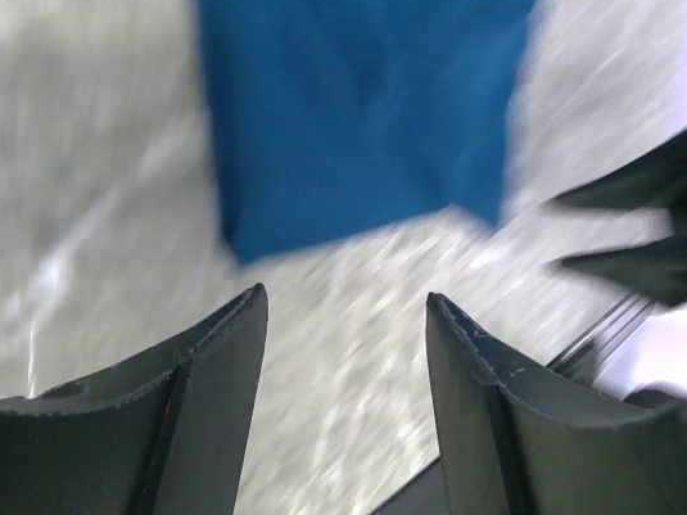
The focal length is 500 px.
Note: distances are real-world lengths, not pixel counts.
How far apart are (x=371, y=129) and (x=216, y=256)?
107mm

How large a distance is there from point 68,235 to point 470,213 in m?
0.229

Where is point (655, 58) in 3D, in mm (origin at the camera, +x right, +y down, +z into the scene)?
(352, -225, 540)

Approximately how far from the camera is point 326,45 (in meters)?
0.246

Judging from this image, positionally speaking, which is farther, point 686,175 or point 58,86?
point 686,175

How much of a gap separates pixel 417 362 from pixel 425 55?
221 millimetres

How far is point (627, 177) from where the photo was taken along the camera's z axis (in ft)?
0.984

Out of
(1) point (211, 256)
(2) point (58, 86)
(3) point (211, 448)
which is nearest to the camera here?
(3) point (211, 448)

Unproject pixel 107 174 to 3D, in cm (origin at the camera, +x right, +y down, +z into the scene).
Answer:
(-9.5, -3.4, 20.5)

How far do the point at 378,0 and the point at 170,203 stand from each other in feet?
0.486

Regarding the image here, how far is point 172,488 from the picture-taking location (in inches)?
3.21

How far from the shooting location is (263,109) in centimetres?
23.2

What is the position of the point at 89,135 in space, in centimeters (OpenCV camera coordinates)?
(-9.9, -4.7, 19.7)

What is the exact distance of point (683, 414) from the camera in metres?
0.033

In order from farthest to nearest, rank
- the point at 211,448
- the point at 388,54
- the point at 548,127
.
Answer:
the point at 548,127, the point at 388,54, the point at 211,448

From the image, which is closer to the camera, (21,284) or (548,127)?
(21,284)

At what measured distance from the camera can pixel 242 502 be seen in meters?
0.304

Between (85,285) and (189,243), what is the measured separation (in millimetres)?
47

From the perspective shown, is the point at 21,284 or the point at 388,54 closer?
the point at 21,284

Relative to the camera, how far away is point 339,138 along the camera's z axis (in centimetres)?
25.9

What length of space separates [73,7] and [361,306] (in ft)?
0.717

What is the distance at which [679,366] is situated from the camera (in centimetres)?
75.8

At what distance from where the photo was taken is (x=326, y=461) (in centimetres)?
34.6
